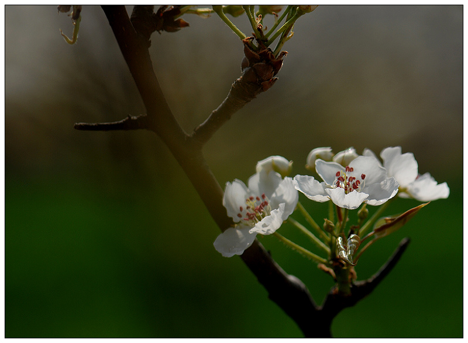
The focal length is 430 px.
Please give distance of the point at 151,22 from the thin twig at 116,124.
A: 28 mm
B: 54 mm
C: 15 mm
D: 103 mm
A
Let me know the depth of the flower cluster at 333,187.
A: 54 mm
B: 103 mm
B
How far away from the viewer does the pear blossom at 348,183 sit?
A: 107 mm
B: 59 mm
A
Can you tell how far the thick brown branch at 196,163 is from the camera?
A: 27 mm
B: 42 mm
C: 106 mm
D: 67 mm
C
